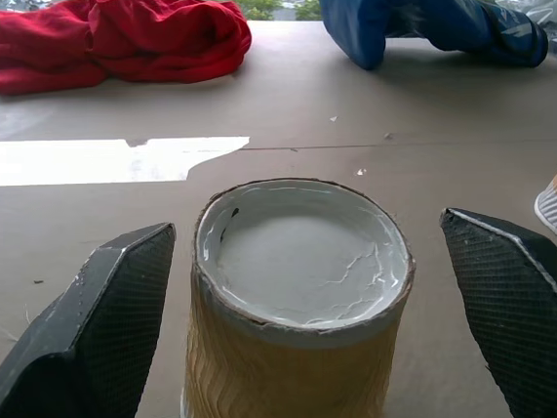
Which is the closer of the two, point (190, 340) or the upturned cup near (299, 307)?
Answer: The upturned cup near (299, 307)
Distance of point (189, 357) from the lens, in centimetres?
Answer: 9.8 cm
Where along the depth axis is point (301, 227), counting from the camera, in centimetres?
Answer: 9.4 cm
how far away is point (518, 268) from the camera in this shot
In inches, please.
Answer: 2.7 in
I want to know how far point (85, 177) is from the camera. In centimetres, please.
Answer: 23.2 cm
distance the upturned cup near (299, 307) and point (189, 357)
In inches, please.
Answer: 1.6 in
